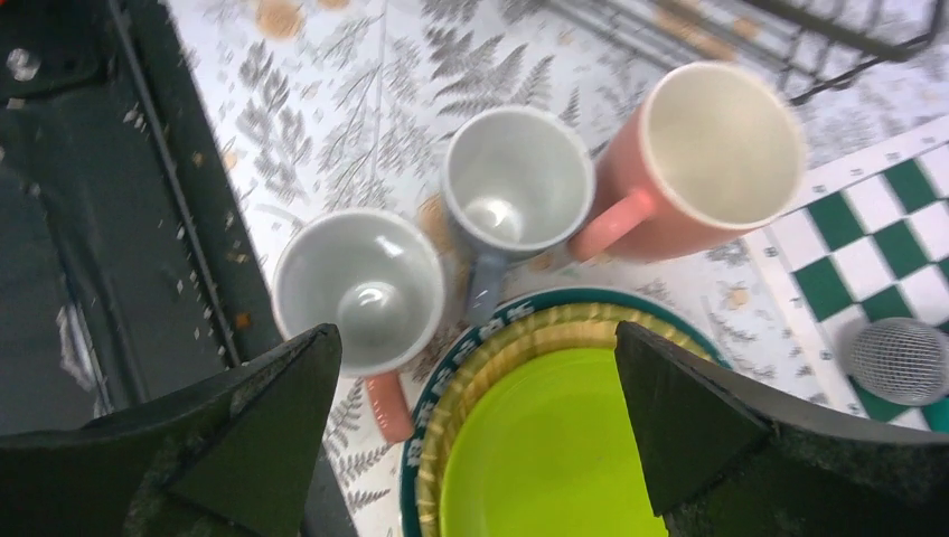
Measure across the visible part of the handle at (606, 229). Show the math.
True size ~ 4.4 cm
Endpoints: (572, 256), (649, 196)
Size in pixels = sqrt((649 - 572)**2 + (256 - 196)**2) = 98 px
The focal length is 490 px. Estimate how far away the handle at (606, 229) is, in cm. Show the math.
Depth = focal length * true size / size in pixels = 490 * 4.4 / 98 = 22.0 cm
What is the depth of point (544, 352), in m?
0.255
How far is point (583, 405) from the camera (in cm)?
24.7
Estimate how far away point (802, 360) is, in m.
0.311
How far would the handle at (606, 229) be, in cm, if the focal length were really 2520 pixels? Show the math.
Depth = focal length * true size / size in pixels = 2520 * 4.4 / 98 = 113.1 cm
